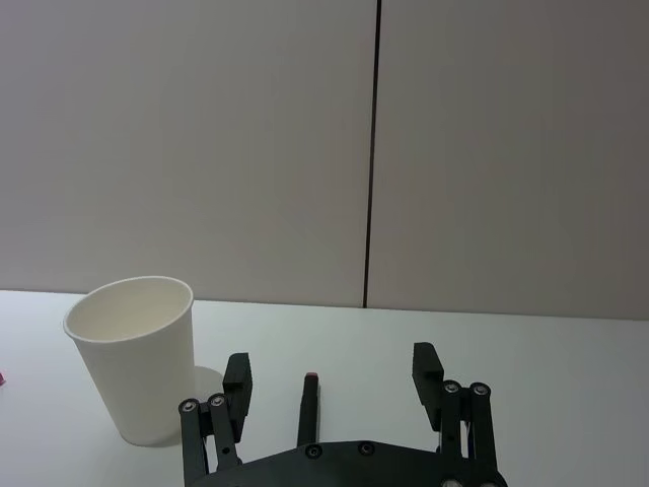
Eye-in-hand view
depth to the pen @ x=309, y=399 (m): 0.332
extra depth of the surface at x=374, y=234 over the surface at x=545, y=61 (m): 0.090
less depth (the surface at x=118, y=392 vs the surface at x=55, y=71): surface at x=118, y=392
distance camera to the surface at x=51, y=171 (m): 0.445
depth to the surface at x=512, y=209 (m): 0.411
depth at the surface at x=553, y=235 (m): 0.419
